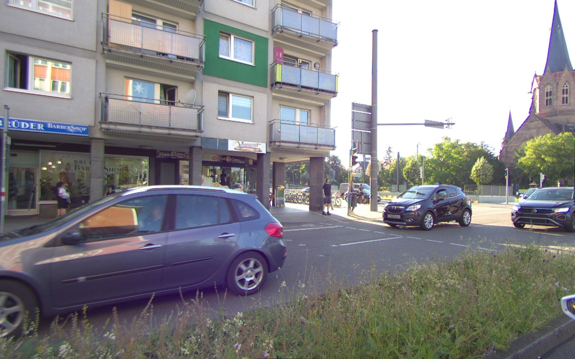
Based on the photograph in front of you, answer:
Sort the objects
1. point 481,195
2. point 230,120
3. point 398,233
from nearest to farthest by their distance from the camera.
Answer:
1. point 398,233
2. point 230,120
3. point 481,195

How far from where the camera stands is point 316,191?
17.3 meters

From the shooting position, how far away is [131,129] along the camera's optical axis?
455 inches

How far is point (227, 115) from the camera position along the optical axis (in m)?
14.2

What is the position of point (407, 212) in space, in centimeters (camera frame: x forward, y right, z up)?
(1116, 447, -114)

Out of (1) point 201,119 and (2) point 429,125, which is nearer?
(1) point 201,119

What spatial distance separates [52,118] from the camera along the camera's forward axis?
1067 cm

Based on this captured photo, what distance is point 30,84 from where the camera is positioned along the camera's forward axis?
419 inches

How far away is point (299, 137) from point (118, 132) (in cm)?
818

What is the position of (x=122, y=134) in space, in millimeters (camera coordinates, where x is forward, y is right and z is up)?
(11843, -6705, 1813)

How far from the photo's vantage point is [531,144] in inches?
2805

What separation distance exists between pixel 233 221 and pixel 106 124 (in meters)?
9.29

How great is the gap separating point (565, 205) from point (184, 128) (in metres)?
14.6

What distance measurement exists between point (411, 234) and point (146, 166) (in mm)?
12590

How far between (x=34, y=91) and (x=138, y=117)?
3.37 meters

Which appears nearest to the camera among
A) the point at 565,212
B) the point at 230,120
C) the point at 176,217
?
the point at 176,217

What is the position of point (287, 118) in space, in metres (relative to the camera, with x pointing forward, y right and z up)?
(15.05, -0.11, 3.08)

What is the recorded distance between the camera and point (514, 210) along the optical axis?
37.5 feet

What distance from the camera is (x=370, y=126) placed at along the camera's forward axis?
19561 millimetres

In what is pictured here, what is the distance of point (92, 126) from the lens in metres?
11.3

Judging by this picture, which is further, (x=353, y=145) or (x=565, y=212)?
(x=353, y=145)

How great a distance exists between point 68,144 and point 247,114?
8108 mm

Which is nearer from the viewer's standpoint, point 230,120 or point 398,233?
point 398,233
